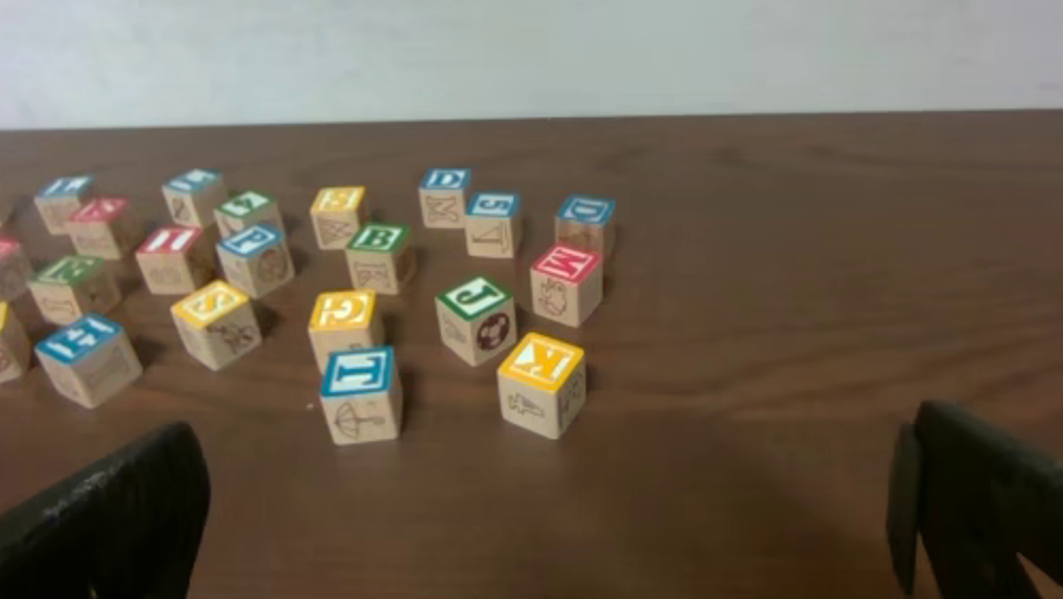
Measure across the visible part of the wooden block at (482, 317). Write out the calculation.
Actual span ~ 4.2 cm
Edges: (442, 338), (512, 303)
Span in the image = sqrt((512 - 442)**2 + (338 - 303)**2) = 78 px
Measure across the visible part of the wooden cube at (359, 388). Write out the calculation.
Actual span ~ 4.2 cm
Edges: (355, 350), (367, 443)
Span in the image = sqrt((367 - 355)**2 + (443 - 350)**2) = 94 px
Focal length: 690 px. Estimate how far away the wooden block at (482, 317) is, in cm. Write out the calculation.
Distance from the camera = focal length * actual span / span in the image = 690 * 4.2 / 78 = 37.2 cm
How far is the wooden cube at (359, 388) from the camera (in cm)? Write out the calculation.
Distance from the camera = focal length * actual span / span in the image = 690 * 4.2 / 94 = 30.8 cm
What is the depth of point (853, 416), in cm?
31.3
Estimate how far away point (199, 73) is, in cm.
62.3
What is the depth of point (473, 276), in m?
0.42
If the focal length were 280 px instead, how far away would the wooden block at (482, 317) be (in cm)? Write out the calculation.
Distance from the camera = focal length * actual span / span in the image = 280 * 4.2 / 78 = 15.1 cm
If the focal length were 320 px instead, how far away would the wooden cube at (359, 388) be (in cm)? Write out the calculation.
Distance from the camera = focal length * actual span / span in the image = 320 * 4.2 / 94 = 14.3 cm
